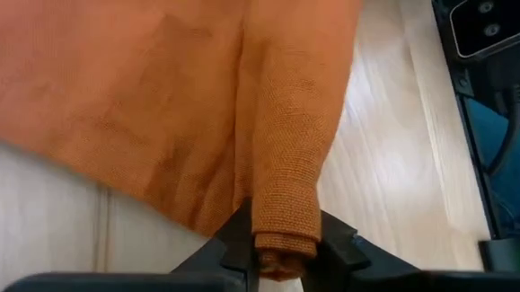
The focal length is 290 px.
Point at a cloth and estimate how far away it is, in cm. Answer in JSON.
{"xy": [175, 94], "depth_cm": 11.1}
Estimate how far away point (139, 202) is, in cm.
9.6
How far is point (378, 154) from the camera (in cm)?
15.7
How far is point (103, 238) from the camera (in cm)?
8.9
